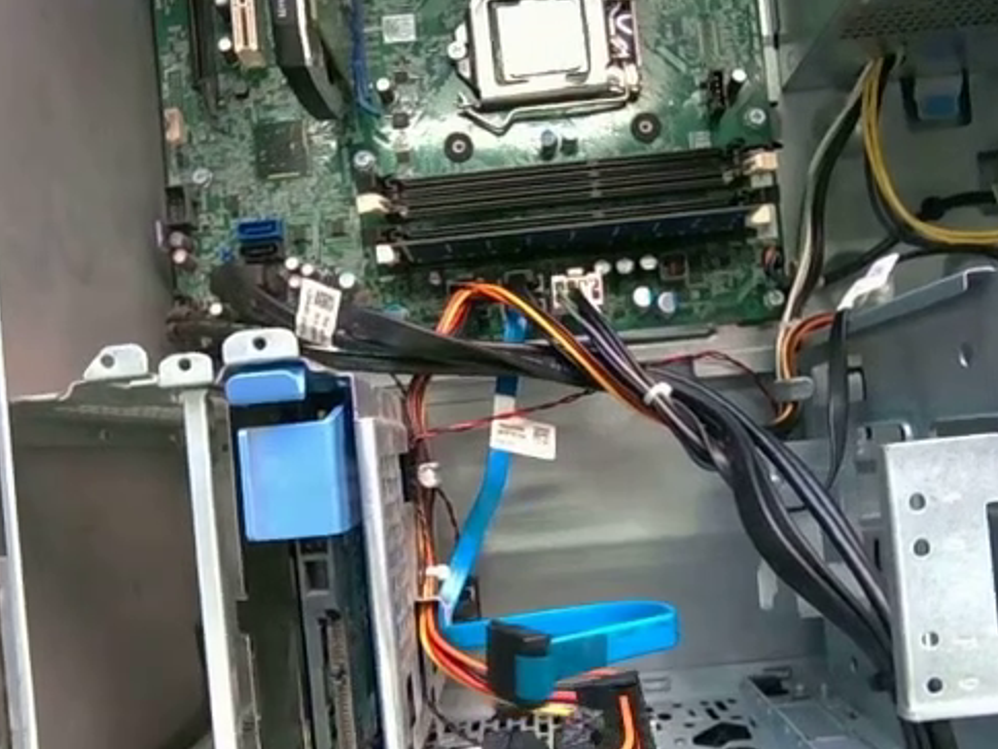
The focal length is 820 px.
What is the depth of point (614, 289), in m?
0.321
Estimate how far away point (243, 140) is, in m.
0.328
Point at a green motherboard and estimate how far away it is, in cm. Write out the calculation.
Position in the image: (447, 177)
Edge pixels: (165, 137), (774, 137)
Size in the image = 774 - 165 = 609 px
Real size ≈ 24.1 cm
Distance from the camera = focal length × real size / size in the image = 820 × 24.1 / 609 = 32.4 cm
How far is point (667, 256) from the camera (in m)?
0.315
